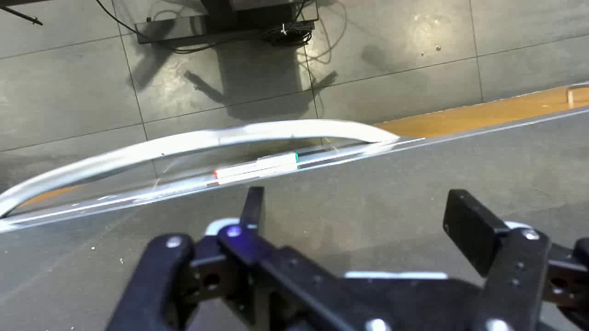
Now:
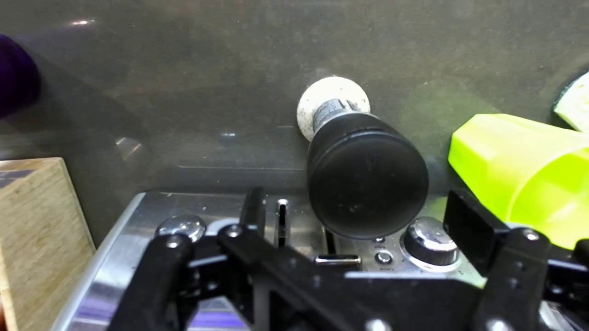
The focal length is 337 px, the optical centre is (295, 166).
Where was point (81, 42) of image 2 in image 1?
out of view
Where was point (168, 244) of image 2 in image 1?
on the gripper
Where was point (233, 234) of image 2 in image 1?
on the gripper
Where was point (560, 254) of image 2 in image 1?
on the gripper
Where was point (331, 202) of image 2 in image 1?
out of view
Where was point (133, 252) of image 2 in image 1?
out of view
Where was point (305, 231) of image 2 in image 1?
out of view
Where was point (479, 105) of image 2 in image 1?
out of view
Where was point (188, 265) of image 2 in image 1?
on the gripper
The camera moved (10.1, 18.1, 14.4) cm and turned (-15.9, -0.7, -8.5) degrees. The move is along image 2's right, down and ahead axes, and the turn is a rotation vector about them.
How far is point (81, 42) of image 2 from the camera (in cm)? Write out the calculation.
Same point in image 1: out of view, so can't triangulate
Estimated depth ≈ 27.1 cm
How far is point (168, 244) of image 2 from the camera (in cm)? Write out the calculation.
Same point in image 1: it moves with the camera, so can't triangulate
Estimated depth ≈ 10.3 cm
